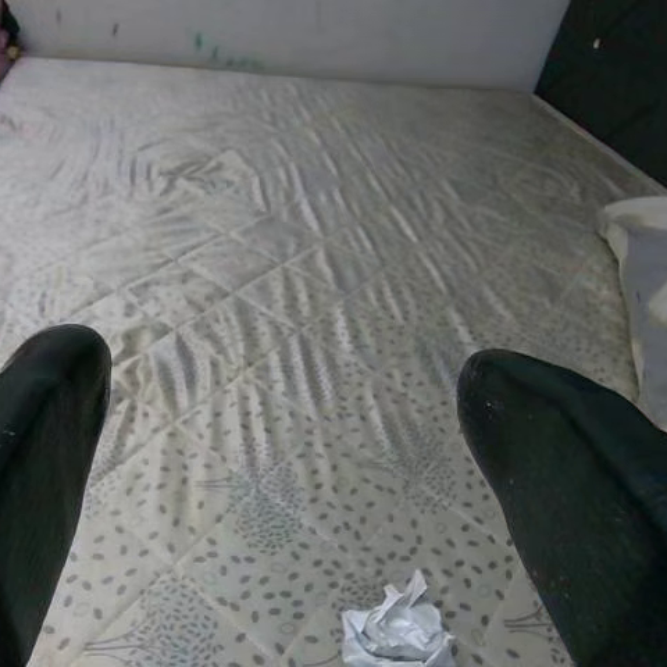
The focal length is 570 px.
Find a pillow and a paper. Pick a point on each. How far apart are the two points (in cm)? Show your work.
Pillow: pixel (648, 229), depth ≈ 72.1 cm
Paper: pixel (402, 632), depth ≈ 35.4 cm
Offset in the image plane ≈ 52.2 cm
Depth offset = 72.1 - 35.4 = 36.7 cm
Straight-line distance = √(offset in the image plane² + depth offset²) = √(52.2² + 36.7²) = 63.8 cm
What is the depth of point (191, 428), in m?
0.514
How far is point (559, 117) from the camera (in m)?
1.265
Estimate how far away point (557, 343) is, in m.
0.666
